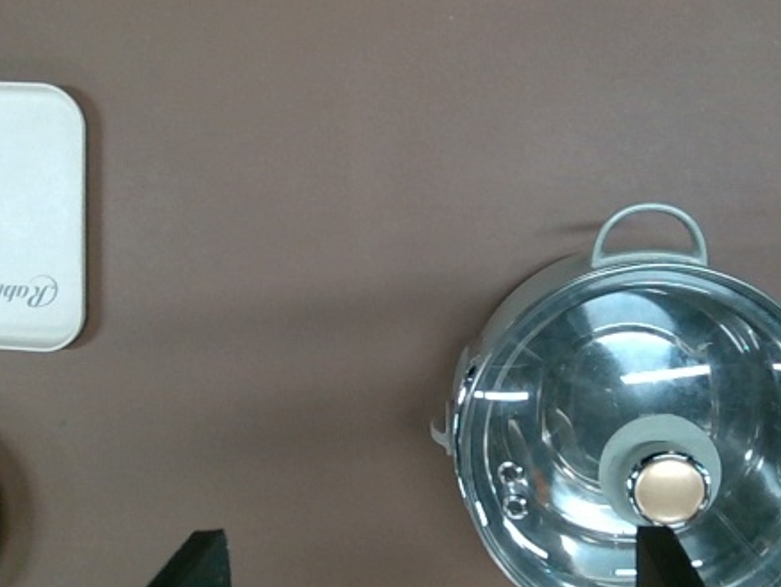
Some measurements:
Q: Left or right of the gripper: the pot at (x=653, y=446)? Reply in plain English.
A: For the pot at (x=653, y=446), it's right.
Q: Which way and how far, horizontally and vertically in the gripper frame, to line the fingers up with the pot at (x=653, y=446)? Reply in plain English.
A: The gripper should go 11.0 cm right and 5.4 cm down.
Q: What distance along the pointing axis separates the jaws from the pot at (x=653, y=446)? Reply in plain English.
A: 21.6 cm along the approach axis.
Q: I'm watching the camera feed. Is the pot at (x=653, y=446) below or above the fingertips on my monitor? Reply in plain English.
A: In the 2D image, the pot at (x=653, y=446) is above the fingertips.
